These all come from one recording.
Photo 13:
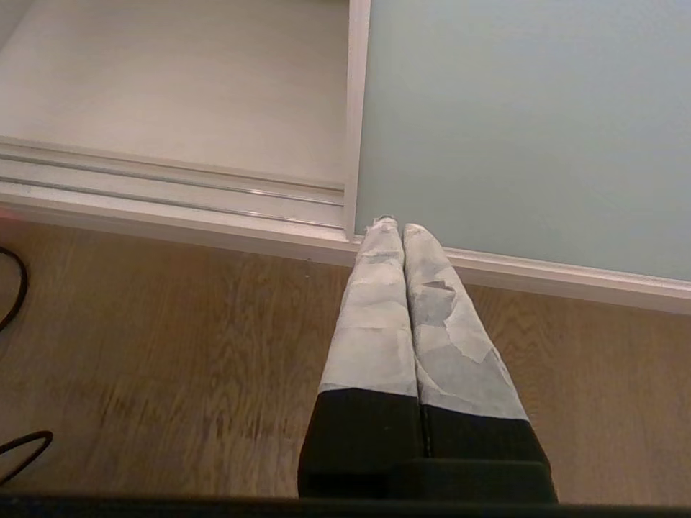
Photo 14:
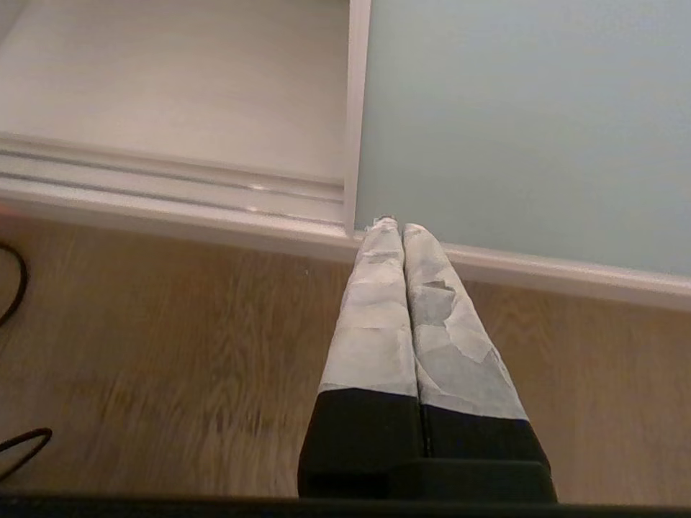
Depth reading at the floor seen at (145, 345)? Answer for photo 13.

0.702 meters.

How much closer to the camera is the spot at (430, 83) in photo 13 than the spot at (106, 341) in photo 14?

0.278 meters.

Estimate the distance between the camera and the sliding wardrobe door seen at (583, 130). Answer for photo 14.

0.457 meters.

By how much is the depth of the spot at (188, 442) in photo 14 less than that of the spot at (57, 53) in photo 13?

0.194 meters.

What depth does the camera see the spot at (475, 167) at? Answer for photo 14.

0.528 meters.

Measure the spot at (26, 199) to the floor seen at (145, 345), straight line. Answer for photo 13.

0.302 meters.

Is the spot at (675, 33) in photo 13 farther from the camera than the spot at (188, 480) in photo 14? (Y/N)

N.

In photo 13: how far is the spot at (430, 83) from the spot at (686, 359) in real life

0.636 meters.

